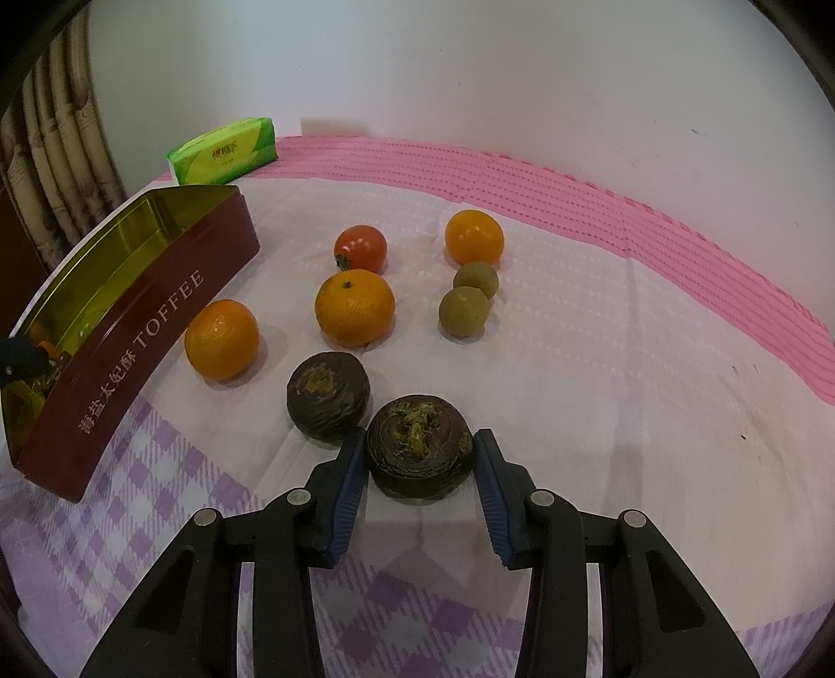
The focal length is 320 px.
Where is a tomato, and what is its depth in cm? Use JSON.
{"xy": [360, 245], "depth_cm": 16.8}
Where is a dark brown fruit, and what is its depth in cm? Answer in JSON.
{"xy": [418, 450], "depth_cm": 10.0}
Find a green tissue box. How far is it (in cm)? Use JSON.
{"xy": [233, 149], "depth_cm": 27.1}
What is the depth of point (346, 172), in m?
0.28
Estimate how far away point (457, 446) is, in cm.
10.5
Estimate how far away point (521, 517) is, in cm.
7.1
